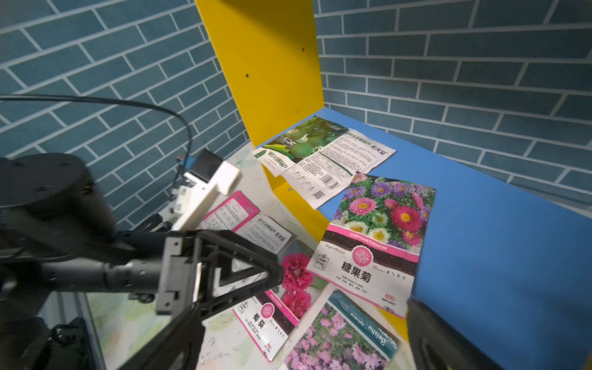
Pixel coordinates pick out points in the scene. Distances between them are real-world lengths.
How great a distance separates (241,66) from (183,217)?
11.26 inches

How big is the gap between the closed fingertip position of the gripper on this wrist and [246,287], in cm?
9.2

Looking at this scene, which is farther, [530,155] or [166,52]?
[166,52]

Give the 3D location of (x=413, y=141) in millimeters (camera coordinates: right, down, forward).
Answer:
(304, -123, 552)

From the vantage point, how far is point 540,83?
13.34 inches

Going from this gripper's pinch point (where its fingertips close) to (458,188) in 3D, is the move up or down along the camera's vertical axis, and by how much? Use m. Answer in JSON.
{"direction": "up", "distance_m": 0.055}

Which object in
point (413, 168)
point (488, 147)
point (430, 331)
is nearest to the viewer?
point (430, 331)

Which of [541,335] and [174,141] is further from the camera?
[174,141]

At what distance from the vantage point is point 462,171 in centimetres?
30.6

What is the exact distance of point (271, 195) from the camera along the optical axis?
566mm

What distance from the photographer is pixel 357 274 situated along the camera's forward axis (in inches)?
9.51

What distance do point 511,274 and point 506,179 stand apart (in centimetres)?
35.4

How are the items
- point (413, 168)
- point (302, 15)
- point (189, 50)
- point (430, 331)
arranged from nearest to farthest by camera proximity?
point (430, 331), point (413, 168), point (302, 15), point (189, 50)

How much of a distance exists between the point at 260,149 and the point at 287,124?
0.089 m

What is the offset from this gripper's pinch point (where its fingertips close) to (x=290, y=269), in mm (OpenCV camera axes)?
(-16, 93, 318)

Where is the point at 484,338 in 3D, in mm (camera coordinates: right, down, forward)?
(165, 121, 184)

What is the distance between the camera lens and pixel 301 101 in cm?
47.4

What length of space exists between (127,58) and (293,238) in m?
0.577

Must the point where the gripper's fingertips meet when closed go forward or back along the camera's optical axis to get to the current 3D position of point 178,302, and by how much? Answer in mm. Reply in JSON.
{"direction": "forward", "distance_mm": 67}

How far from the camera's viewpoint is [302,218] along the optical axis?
1.598 feet

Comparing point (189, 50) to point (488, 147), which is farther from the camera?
point (189, 50)

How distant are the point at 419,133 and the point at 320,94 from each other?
0.875ft

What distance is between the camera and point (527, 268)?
0.696 feet

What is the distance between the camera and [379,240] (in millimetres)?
261

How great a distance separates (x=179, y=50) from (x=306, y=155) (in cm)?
50.2

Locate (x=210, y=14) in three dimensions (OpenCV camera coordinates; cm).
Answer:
(-13.4, -24.8, 31.2)

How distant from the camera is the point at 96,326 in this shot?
16.58 inches
